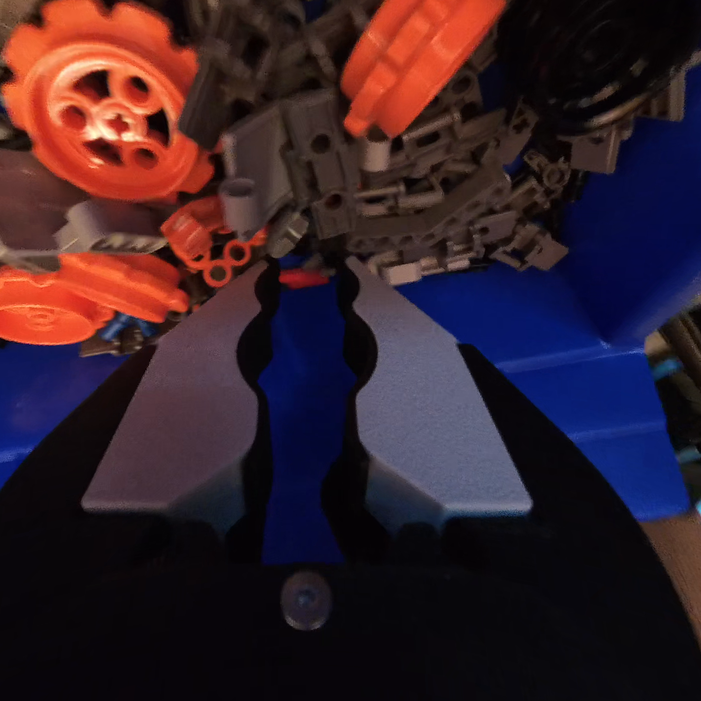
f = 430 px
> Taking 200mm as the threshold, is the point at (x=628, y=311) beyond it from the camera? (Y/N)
N.
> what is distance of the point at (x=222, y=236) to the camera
112mm.
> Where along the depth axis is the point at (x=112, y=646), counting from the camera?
47mm.
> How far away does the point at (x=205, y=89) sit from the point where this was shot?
71mm.
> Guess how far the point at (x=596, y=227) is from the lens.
146mm.
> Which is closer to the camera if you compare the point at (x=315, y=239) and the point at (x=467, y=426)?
The point at (x=467, y=426).
